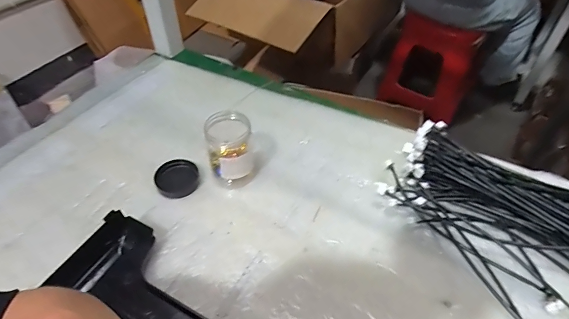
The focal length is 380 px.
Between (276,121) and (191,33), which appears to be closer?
(276,121)

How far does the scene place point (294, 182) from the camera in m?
0.522

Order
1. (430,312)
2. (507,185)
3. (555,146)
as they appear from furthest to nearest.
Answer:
1. (555,146)
2. (507,185)
3. (430,312)

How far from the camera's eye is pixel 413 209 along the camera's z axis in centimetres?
48.2

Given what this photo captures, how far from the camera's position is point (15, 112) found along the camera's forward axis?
1.571 m

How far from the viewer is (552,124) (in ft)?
3.874

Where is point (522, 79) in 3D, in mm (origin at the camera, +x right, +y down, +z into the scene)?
(1169, -392, 1864)

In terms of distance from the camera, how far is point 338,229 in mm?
469

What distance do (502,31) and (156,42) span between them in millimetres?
1503

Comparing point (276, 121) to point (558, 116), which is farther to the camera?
point (558, 116)

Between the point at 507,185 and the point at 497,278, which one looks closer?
the point at 497,278

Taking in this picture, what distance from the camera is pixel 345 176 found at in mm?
523

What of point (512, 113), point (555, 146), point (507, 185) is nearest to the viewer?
point (507, 185)

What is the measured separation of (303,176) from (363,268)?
0.152m

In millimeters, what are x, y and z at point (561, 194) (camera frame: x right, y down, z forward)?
(340, 44, 467)

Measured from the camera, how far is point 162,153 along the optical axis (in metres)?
0.543

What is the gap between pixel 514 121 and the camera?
5.935ft

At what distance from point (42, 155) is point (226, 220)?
0.978 ft

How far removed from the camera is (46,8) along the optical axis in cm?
172.2

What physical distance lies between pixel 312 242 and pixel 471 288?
0.181 m

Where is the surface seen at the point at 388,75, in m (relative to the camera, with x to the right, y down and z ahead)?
(0.461, -0.372, 1.688)

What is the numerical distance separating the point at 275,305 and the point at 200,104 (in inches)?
13.90

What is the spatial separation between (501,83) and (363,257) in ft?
5.957
